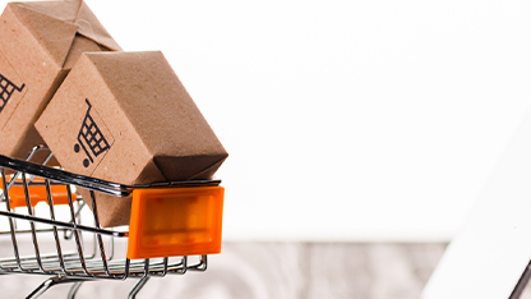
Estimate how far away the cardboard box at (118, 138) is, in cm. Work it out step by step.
Opposite edges: (83, 53), (169, 182)
True size: about 5.9 cm
Size in pixels = sqrt((169 - 83)^2 + (182 - 53)^2) = 155 px
Focal length: about 1900 px
Depth = focal length * true size / size in pixels = 1900 * 5.9 / 155 = 72.3 cm
